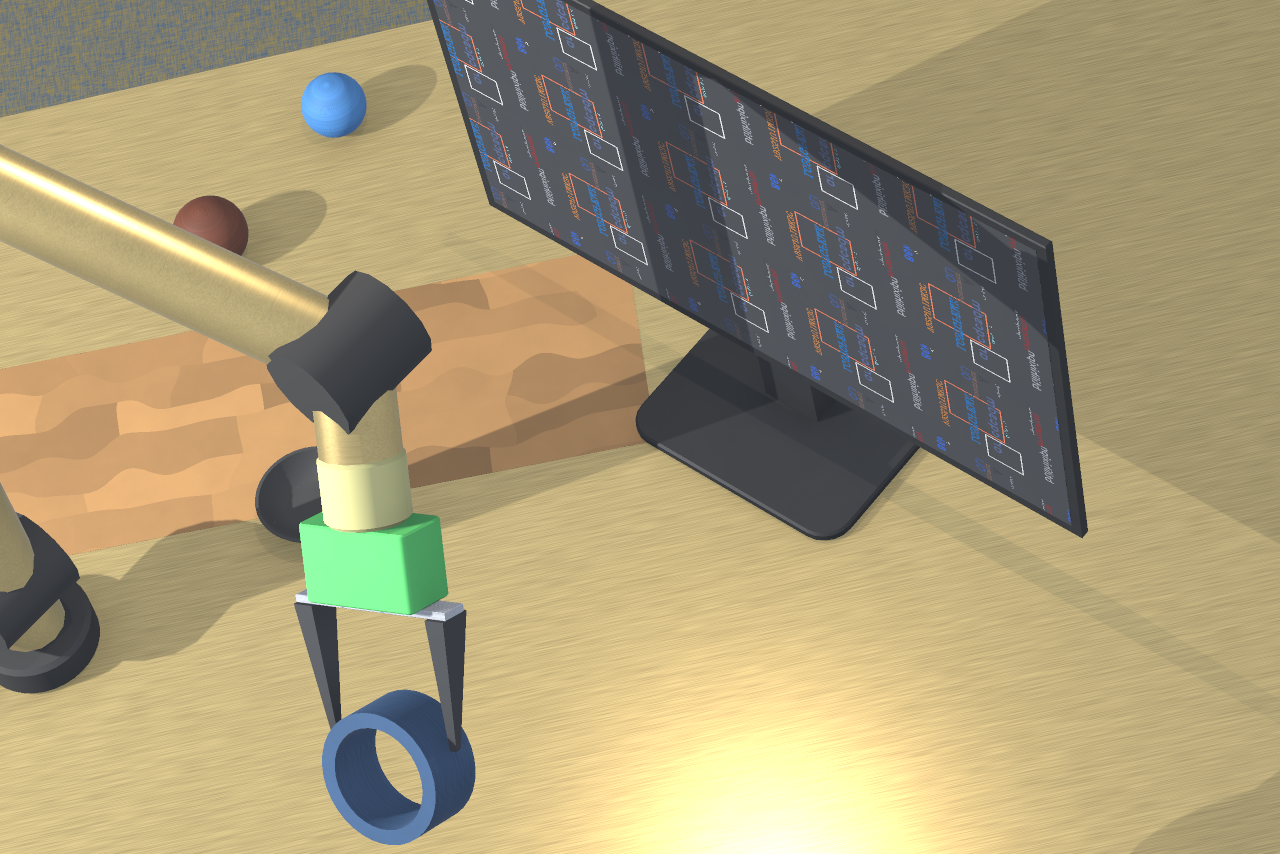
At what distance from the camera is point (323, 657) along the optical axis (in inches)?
112.92

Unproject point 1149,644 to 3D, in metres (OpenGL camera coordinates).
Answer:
(0.402, -0.172, -3.227)

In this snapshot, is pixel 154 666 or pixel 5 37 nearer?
pixel 154 666

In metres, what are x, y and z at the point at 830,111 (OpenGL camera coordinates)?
(0.167, 0.276, -3.581)

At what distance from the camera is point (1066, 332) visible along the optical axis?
3.409 meters

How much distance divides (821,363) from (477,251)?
0.417 meters

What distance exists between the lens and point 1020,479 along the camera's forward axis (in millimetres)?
3187

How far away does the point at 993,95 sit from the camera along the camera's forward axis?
3.563 metres

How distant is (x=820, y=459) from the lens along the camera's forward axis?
336.3 centimetres

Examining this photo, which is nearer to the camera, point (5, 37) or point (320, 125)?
point (320, 125)

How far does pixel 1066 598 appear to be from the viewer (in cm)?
326.3

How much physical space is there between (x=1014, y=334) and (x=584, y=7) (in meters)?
0.409

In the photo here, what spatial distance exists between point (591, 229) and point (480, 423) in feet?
0.662

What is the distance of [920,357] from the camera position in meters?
3.143

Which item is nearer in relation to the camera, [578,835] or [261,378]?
[578,835]

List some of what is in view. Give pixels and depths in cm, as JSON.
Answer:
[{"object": "monitor", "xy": [777, 266], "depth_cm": 319.1}]

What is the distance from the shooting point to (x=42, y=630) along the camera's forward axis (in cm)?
333.5

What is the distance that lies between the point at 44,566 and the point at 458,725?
1.934ft
